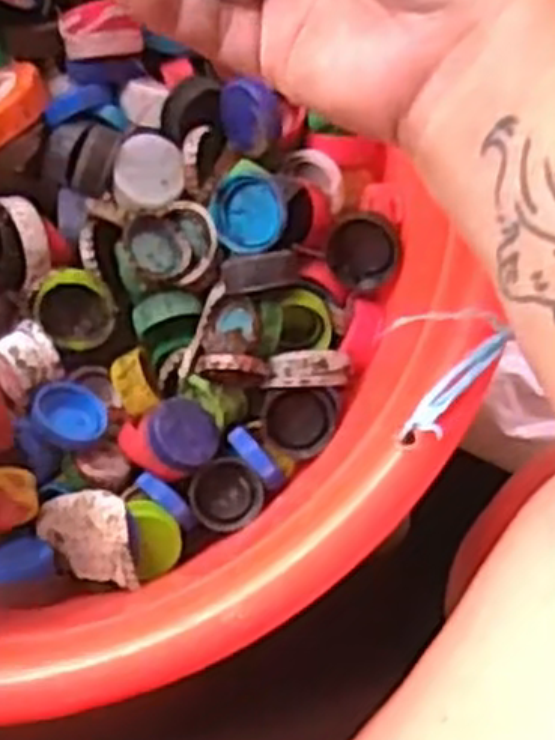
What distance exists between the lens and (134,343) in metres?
0.46

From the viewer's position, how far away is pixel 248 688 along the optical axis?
2.370ft

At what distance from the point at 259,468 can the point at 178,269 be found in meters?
0.09

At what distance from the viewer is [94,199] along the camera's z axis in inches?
18.05

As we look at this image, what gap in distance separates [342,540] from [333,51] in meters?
0.15

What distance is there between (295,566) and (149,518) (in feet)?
0.37

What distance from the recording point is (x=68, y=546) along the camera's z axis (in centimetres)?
44.1

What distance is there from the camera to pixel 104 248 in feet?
1.49

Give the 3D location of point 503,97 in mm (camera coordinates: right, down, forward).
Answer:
(52, -62, 264)

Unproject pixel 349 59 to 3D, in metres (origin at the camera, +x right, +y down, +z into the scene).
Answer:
(0.017, -0.076, 0.283)

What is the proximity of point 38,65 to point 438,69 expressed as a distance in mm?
253

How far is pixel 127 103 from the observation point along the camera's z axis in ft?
1.51

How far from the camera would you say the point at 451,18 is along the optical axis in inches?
10.45

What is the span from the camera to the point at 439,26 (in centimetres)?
26.8

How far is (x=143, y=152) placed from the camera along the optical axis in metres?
0.46

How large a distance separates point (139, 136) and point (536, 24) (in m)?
0.23

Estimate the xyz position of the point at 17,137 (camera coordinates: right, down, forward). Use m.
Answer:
(-0.106, -0.092, 0.446)
